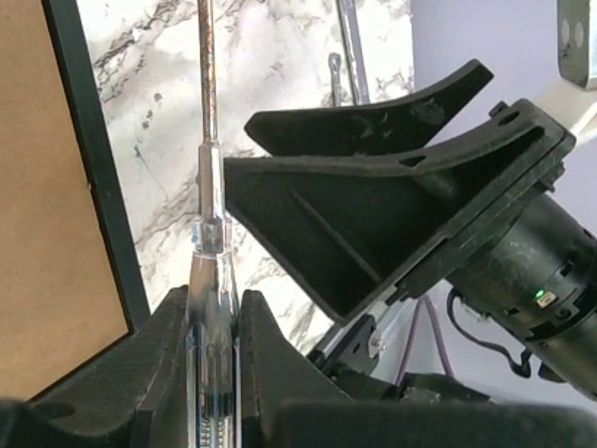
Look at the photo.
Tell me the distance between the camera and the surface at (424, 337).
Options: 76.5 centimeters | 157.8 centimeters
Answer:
76.5 centimeters
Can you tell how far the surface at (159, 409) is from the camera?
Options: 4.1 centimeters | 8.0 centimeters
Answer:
8.0 centimeters
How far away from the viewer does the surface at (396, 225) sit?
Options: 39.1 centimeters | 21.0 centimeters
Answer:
21.0 centimeters
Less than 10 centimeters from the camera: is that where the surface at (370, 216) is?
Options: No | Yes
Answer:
No
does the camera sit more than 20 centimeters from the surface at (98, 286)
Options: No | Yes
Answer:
Yes
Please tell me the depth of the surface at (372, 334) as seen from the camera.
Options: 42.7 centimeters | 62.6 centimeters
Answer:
62.6 centimeters
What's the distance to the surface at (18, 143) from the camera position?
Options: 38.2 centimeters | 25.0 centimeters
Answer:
25.0 centimeters
